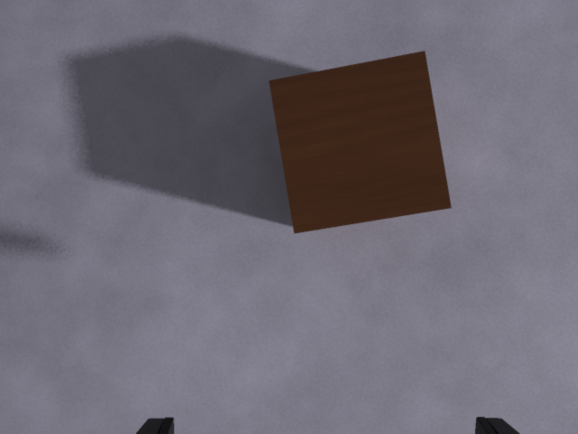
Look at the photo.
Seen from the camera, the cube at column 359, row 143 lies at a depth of 13cm.
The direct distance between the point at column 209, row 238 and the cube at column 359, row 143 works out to 8cm.
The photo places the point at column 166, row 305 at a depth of 18cm.
